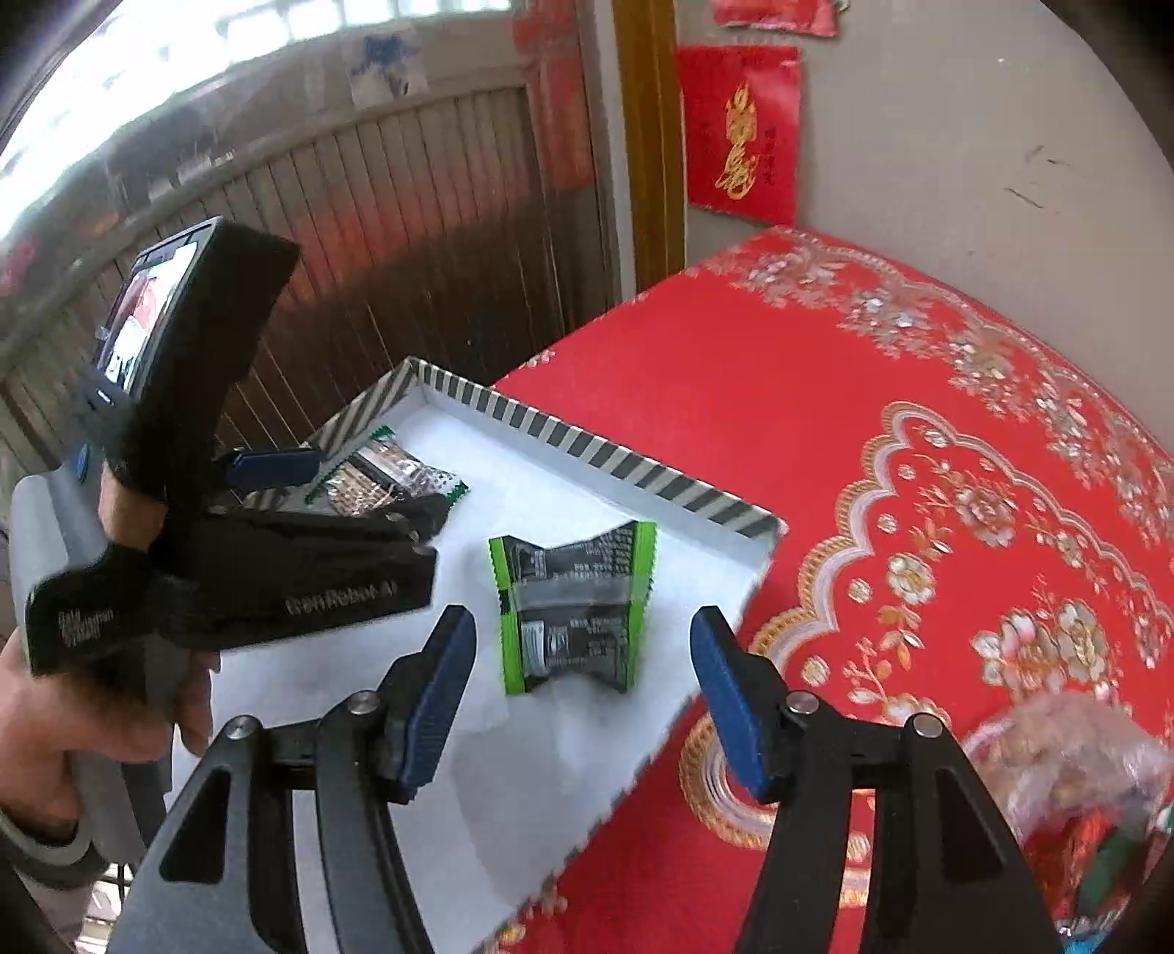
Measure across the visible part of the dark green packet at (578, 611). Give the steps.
True size ≈ 5.4 cm
Edge pixels: (501, 620), (646, 604)
Size in the image = √((646 − 501)² + (620 − 604)²) = 146 px
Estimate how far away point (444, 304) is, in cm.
44.5
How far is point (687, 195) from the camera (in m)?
0.54
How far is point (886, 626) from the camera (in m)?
0.16
